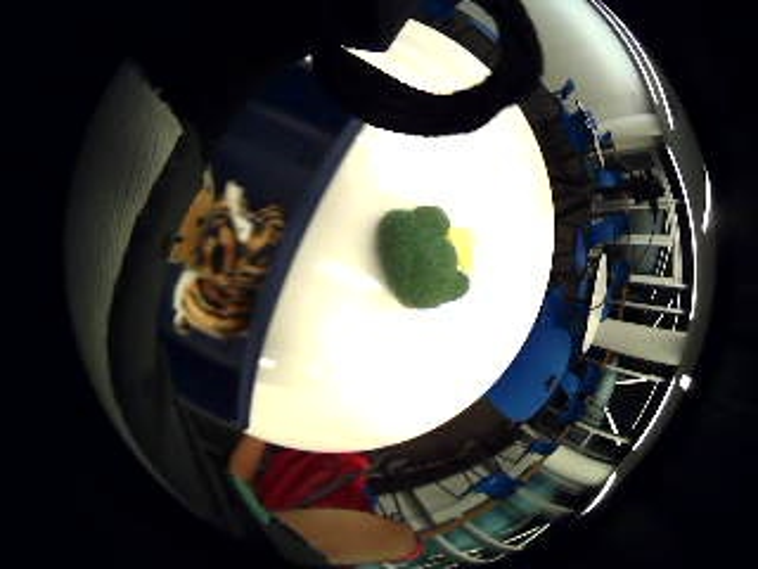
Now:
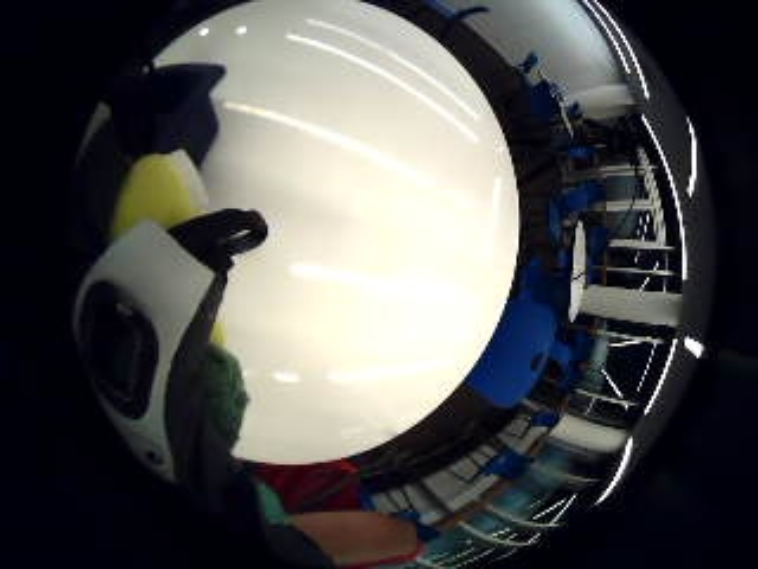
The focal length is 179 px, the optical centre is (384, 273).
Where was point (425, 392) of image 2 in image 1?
[459, 397]
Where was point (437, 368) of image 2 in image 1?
[473, 376]
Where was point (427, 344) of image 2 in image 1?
[471, 353]
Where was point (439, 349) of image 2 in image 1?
[479, 359]
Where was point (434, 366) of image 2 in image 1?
[472, 374]
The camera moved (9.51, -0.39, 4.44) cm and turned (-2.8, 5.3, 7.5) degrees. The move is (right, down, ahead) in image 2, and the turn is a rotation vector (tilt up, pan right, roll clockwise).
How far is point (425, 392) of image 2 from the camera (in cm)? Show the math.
In image 1: (459, 397)
Lens distortion: too large to triangulate
Estimated depth ≈ 34.3 cm
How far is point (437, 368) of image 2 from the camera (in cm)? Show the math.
In image 1: (473, 376)
Lens distortion: too large to triangulate
Estimated depth ≈ 34.9 cm
